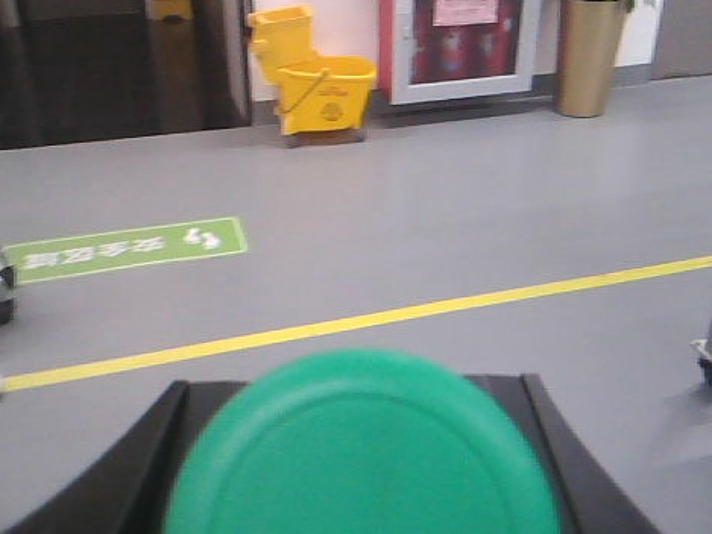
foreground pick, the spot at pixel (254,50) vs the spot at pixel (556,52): spot at pixel (254,50)
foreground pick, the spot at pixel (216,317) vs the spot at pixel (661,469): spot at pixel (661,469)
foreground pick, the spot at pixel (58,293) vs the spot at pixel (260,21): spot at pixel (58,293)
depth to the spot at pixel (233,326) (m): 2.0
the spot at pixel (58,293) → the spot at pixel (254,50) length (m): 1.3
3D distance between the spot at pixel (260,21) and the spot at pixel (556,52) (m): 1.4
